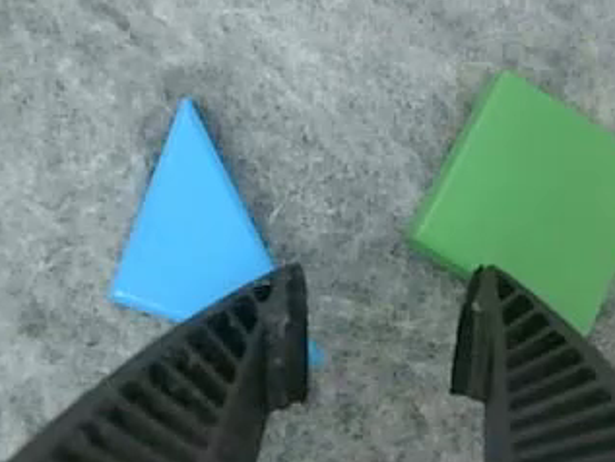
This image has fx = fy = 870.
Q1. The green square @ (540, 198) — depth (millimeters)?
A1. 151 millimeters

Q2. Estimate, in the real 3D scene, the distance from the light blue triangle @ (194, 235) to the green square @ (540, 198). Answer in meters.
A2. 0.060 meters

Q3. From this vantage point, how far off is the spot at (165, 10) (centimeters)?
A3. 15.1 centimeters

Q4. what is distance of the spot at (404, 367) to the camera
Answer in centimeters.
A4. 15.4 centimeters

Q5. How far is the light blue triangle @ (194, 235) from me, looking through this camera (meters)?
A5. 0.142 meters

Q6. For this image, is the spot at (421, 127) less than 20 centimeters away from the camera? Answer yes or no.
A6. yes

